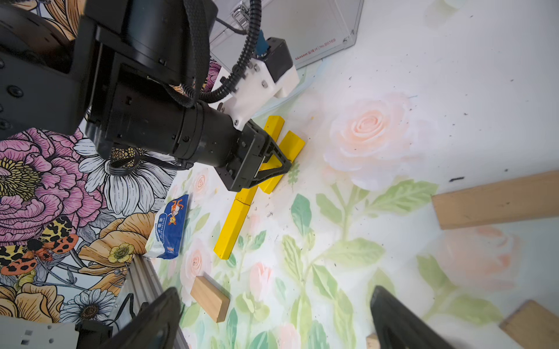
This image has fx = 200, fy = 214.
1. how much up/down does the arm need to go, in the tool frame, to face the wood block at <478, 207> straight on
Up by 0.7 centimetres.
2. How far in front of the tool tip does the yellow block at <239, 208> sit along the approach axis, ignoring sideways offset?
About 20.8 centimetres.
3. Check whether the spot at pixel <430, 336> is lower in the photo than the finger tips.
Yes.
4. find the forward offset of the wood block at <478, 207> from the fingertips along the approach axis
About 6.1 centimetres.
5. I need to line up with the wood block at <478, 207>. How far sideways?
Right by 15.1 centimetres.
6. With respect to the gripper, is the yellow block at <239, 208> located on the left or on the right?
Left.
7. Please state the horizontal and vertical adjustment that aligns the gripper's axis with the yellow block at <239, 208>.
Left by 6.0 centimetres and down by 9.4 centimetres.
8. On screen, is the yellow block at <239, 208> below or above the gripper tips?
Above.
